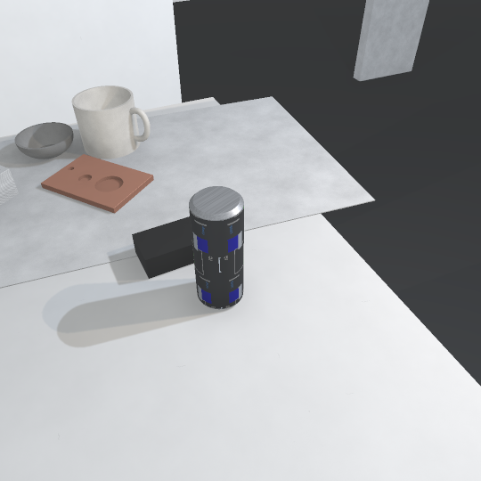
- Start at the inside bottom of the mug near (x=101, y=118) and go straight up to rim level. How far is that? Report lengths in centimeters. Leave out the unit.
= 8
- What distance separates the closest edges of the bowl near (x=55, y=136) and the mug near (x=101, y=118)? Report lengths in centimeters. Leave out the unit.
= 1
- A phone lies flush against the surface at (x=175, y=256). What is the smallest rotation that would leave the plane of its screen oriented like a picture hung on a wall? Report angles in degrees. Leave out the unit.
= 0
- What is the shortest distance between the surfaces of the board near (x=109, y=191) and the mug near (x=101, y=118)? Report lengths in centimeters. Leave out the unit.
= 1
